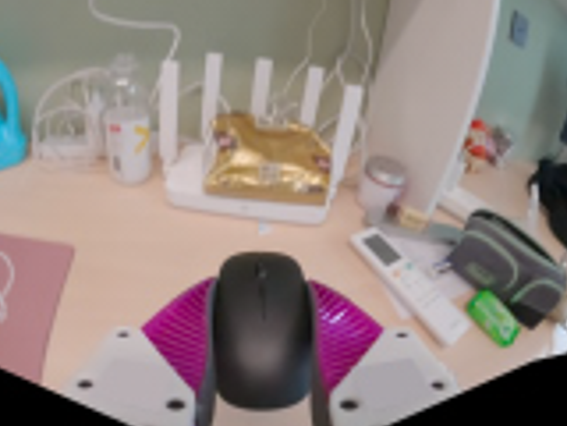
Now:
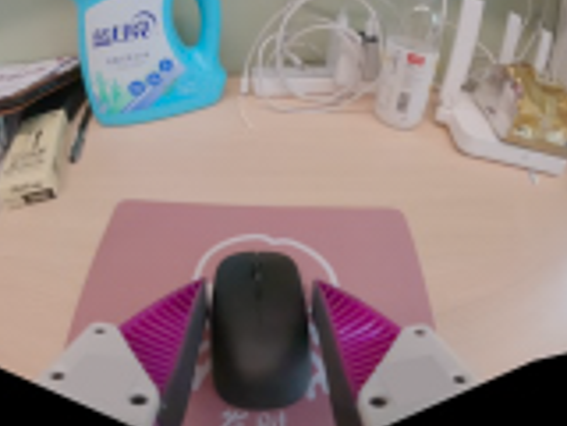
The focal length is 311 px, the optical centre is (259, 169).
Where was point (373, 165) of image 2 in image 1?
[80, 213]
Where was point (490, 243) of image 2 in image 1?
[140, 283]
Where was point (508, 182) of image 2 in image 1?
[212, 232]
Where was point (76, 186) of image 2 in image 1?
out of view
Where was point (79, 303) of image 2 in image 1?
out of view
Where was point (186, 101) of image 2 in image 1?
out of view
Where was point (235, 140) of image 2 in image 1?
[12, 191]
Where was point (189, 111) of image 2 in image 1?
[0, 169]
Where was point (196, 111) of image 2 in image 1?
[5, 169]
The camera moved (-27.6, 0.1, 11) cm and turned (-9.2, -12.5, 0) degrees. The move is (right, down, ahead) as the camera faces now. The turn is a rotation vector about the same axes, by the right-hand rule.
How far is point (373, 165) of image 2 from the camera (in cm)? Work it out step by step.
In image 1: (80, 213)
Lens distortion: too large to triangulate
Depth ≈ 30.9 cm
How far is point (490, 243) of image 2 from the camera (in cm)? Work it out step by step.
In image 1: (140, 283)
Lens distortion: too large to triangulate
Depth ≈ 22.5 cm
